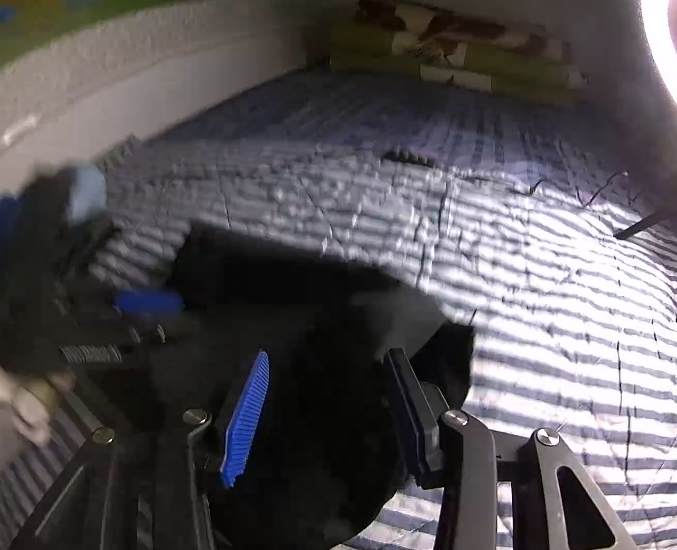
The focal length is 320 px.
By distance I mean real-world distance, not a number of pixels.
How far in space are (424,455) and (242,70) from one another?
113.6 centimetres

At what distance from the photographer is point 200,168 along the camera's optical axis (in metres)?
0.460

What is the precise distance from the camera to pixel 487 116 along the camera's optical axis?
0.581 m

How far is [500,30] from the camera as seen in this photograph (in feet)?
2.214

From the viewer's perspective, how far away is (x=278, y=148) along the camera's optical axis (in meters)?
0.482

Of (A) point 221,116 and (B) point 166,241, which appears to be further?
(A) point 221,116

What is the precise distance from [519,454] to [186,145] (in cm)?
67.5

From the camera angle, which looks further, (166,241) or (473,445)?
(166,241)

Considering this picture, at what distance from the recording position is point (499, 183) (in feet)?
1.227

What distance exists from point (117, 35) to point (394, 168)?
2.370 feet

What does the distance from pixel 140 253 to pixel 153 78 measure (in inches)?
24.75

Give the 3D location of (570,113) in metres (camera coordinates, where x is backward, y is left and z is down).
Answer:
(-0.664, -0.693, -0.471)

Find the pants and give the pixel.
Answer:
(301,318)

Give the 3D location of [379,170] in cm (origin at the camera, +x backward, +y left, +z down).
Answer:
(-40.8, -5.5, -13.9)

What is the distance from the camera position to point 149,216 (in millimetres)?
374

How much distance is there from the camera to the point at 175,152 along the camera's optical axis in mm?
532

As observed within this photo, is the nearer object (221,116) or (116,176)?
(116,176)

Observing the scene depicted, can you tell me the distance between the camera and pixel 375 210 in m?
0.344
